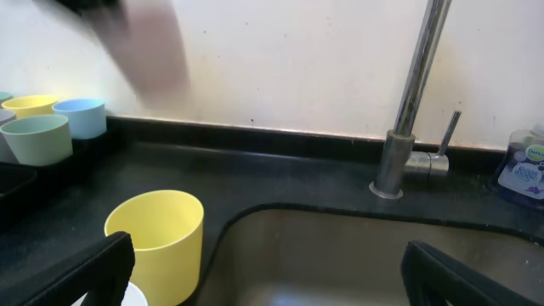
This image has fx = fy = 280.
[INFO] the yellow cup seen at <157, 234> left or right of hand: left
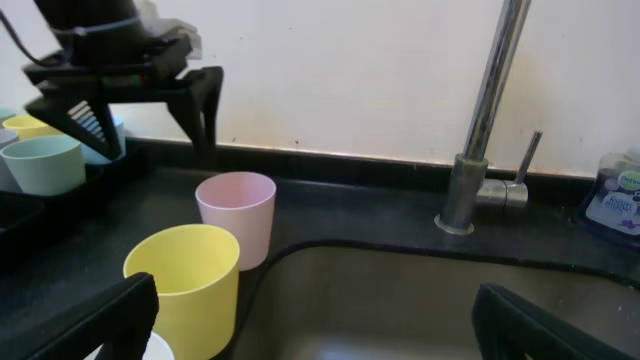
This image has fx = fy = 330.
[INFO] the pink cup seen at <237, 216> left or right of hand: left
